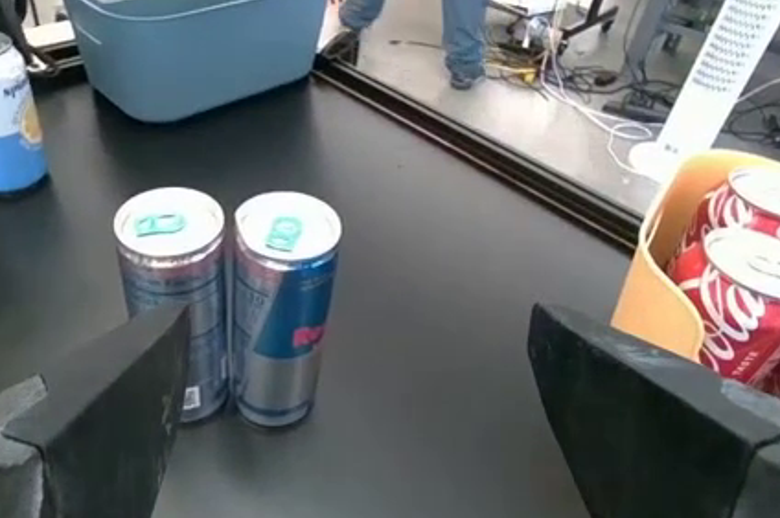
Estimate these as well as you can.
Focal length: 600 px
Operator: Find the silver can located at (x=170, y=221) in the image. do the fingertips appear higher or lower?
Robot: Lower
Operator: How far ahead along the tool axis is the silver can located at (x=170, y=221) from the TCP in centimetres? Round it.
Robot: 18 cm
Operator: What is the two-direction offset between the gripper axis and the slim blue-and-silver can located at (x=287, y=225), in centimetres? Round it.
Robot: Left 2 cm, then down 5 cm
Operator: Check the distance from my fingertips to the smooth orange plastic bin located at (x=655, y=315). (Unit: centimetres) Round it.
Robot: 27 cm
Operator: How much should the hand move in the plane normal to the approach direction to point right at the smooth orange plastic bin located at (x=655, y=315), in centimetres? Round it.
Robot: Right 18 cm, then down 10 cm
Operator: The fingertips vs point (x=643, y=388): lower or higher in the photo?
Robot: Higher
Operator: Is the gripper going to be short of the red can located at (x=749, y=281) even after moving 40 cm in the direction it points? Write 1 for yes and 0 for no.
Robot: 0
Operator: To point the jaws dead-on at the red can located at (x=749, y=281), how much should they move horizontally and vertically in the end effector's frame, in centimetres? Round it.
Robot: Right 21 cm, then down 7 cm
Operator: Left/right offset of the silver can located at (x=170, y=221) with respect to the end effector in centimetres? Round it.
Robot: Left 8 cm
